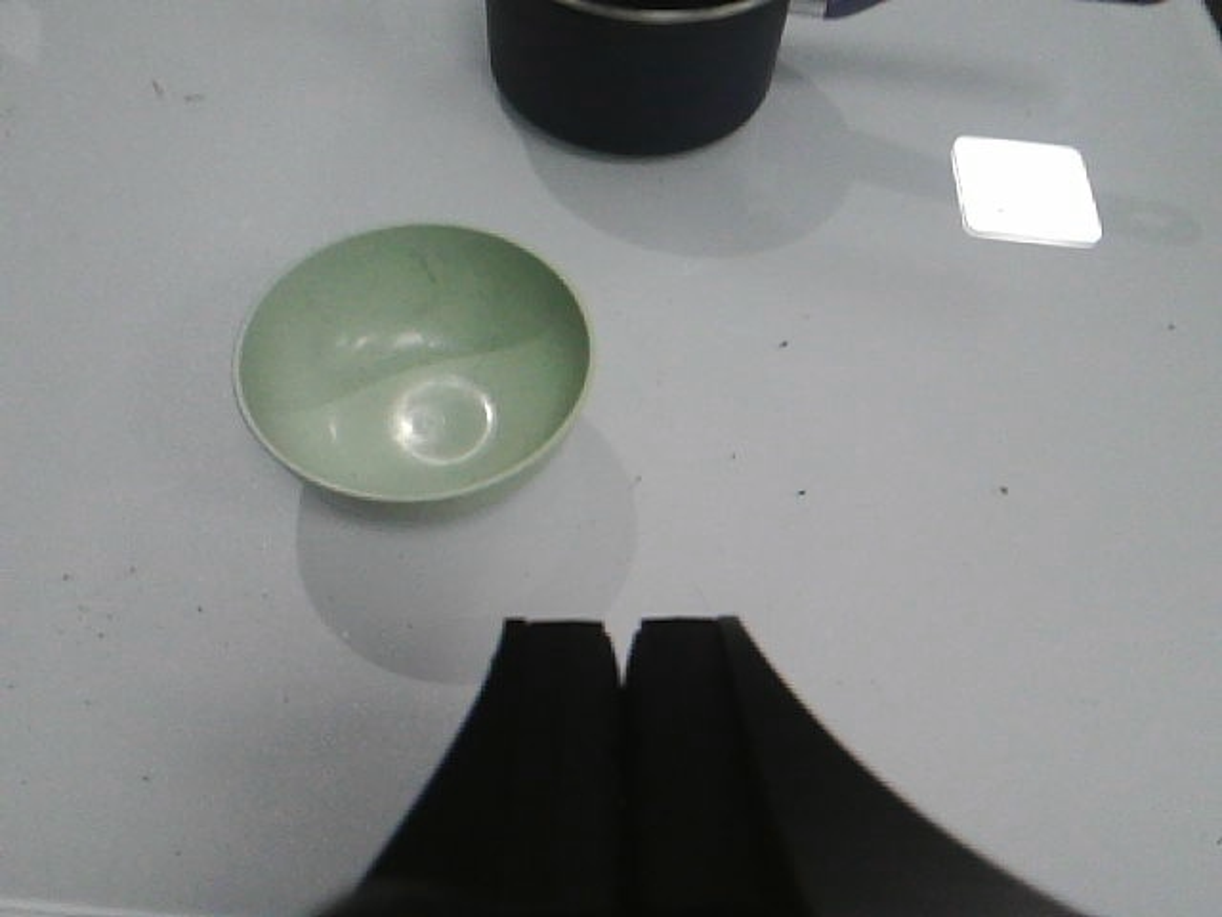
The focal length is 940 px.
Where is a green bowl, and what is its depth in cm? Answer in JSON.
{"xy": [413, 363], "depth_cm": 42.8}
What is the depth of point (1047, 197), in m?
0.52
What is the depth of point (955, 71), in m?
0.57
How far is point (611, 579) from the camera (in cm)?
37.7
